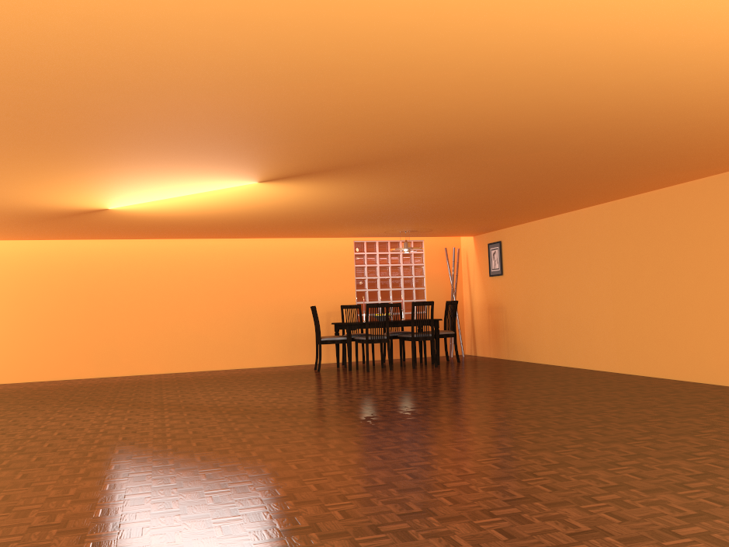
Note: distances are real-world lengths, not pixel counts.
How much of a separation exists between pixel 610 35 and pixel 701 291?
12.8ft

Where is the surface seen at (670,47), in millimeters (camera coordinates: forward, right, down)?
(2695, 1199, -887)

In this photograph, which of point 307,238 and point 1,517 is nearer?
point 1,517

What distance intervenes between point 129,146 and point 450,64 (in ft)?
6.68

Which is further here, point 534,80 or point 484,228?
point 484,228

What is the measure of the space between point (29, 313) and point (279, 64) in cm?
711

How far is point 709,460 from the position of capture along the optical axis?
3071mm

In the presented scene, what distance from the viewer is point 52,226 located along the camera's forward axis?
7.12m

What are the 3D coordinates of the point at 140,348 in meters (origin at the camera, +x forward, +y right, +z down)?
(8.92, -2.89, 0.97)

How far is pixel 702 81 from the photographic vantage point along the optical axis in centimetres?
315

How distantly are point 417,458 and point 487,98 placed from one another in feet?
5.80

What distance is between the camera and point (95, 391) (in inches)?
281

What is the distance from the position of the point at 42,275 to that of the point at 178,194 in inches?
159

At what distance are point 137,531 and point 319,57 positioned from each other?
6.08 ft

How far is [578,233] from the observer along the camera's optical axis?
7.43 m

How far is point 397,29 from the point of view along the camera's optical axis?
2422 mm

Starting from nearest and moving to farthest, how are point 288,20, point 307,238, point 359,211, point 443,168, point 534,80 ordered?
1. point 288,20
2. point 534,80
3. point 443,168
4. point 359,211
5. point 307,238

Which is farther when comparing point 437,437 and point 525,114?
point 437,437

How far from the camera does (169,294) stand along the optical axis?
9.06 meters

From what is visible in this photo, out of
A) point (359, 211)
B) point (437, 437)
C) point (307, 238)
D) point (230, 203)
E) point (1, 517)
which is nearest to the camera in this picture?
point (1, 517)

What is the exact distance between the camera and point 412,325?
828 cm

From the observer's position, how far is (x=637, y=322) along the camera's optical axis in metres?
6.56

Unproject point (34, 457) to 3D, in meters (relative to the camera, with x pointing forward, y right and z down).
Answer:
(3.78, -1.81, 1.01)
